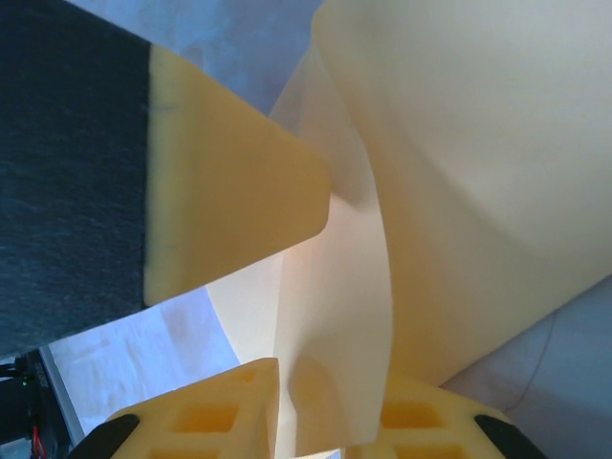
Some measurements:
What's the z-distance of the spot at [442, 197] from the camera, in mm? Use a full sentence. The distance between the lens and the spot at [442, 197] is 85 millimeters.
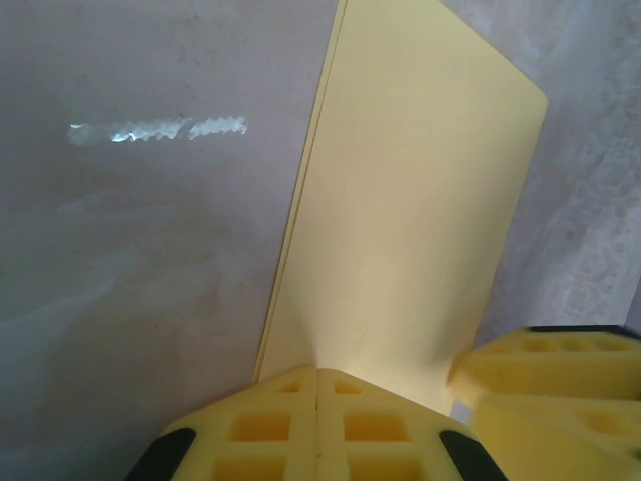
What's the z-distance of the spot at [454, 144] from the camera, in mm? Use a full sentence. The distance between the lens and the spot at [454, 144] is 107 millimeters.
